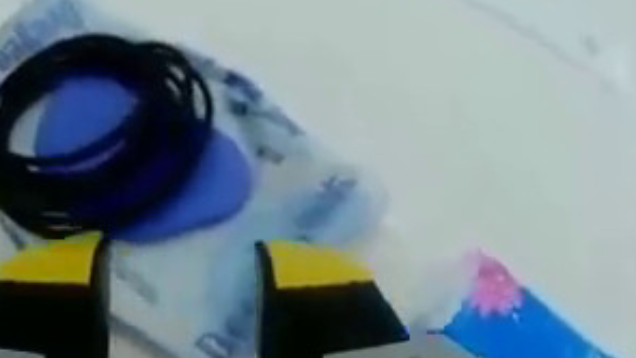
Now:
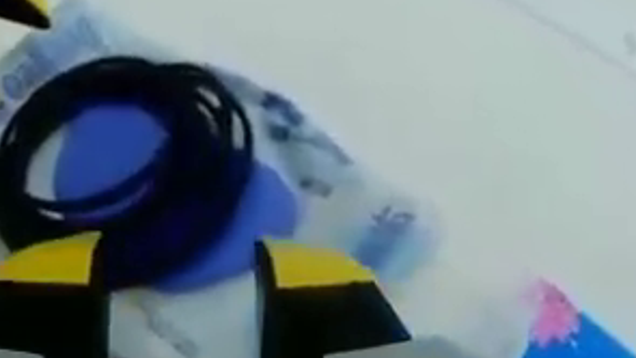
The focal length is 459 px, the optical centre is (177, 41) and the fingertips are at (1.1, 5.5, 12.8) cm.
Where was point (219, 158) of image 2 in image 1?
[182, 125]
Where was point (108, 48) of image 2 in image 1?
[88, 28]
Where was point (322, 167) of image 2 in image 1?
[275, 138]
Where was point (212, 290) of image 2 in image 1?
[173, 242]
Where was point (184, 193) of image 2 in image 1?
[151, 155]
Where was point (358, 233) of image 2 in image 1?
[307, 199]
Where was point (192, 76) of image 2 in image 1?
[163, 54]
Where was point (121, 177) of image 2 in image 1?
[95, 137]
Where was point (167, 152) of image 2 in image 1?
[137, 118]
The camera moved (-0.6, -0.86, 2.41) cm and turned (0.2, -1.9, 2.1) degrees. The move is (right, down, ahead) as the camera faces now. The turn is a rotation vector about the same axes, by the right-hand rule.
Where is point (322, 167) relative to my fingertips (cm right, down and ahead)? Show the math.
Same point in image 1: (275, 138)
Lens distortion: too large to triangulate
Depth by eye ≈ 17.7 cm
Right of the camera ≈ 5.9 cm
Down from the camera ≈ 5.2 cm
From the fingertips = (right, down, depth) − fingertips = (5.9, 5.2, 17.7) − (1.1, 5.5, 12.8) = (4.8, -0.3, 4.9) cm
If I closed now, would that point be between the fingertips? no
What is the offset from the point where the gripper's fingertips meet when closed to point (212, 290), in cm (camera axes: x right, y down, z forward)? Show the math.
Same point in image 1: (173, 242)
Lens distortion: too large to triangulate
Depth by eye ≈ 14.8 cm
Right of the camera ≈ 1.2 cm
Down from the camera ≈ 9.0 cm
From the fingertips = (right, down, depth) − fingertips = (1.2, 9.0, 14.8) − (1.1, 5.5, 12.8) = (0.1, 3.5, 2.0) cm
If I closed now, would that point be between the fingertips? no
